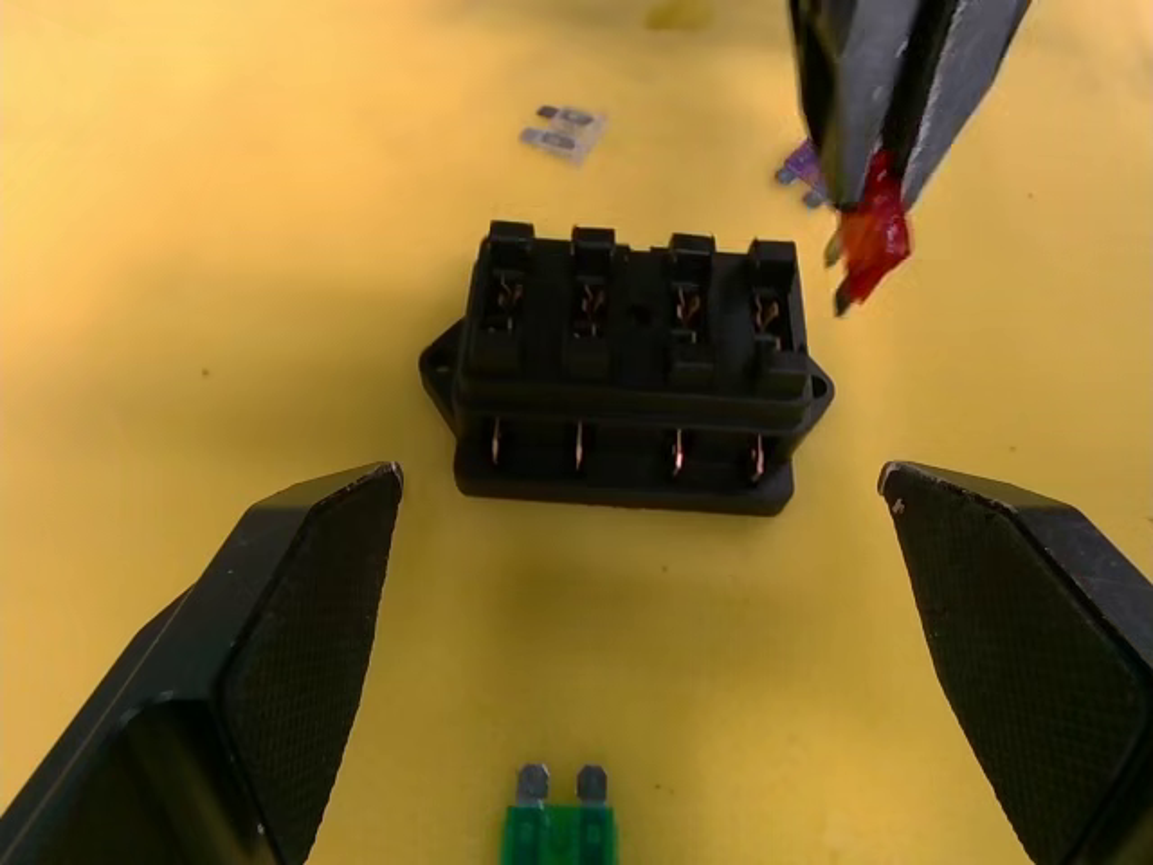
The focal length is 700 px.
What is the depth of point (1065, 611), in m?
0.064
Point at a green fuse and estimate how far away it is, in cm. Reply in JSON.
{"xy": [555, 829], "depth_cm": 10.5}
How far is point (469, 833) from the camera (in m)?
0.106
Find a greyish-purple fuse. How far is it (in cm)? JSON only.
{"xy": [566, 130], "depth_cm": 18.5}
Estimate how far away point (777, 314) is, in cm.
13.1
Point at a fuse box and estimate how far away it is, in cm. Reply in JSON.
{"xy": [626, 368], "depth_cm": 12.4}
